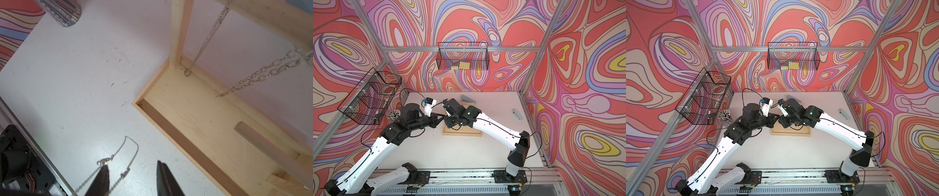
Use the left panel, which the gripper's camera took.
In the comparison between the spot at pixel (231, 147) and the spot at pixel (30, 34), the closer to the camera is the spot at pixel (231, 147).
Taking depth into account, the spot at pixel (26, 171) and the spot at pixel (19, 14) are 0.429 metres apart.
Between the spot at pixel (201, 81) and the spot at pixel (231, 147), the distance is 0.139 metres.
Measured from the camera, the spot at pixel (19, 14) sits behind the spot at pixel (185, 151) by 0.078 metres.
